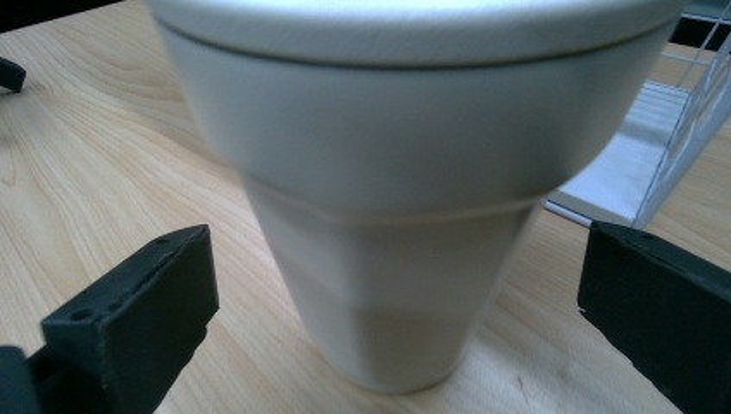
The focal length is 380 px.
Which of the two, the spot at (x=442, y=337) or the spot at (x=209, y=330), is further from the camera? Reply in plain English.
Of the spot at (x=442, y=337) and the spot at (x=209, y=330), the one sitting further away is the spot at (x=209, y=330).
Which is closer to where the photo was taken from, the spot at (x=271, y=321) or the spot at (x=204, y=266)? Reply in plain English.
The nearer to the camera, of the spot at (x=271, y=321) and the spot at (x=204, y=266), is the spot at (x=204, y=266).
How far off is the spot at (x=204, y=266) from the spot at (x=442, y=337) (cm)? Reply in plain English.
The spot at (x=442, y=337) and the spot at (x=204, y=266) sit about 7.4 centimetres from each other.
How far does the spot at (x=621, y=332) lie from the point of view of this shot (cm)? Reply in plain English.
The distance from the camera to the spot at (x=621, y=332) is 7.4 centimetres.
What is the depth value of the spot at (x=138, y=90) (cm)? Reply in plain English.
The depth of the spot at (x=138, y=90) is 32.1 centimetres.
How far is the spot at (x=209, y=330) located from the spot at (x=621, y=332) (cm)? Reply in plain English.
As the crow flies, the spot at (x=209, y=330) to the spot at (x=621, y=332) is 15.1 centimetres.
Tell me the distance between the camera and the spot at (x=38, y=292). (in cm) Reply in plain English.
The distance from the camera to the spot at (x=38, y=292) is 18.2 centimetres.
